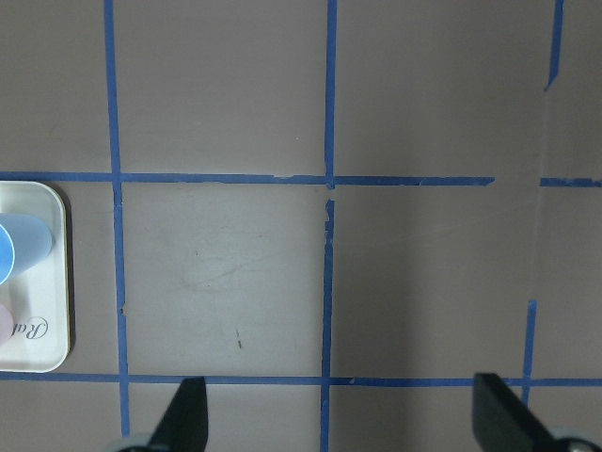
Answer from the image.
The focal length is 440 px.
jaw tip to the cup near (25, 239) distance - 40.6 centimeters
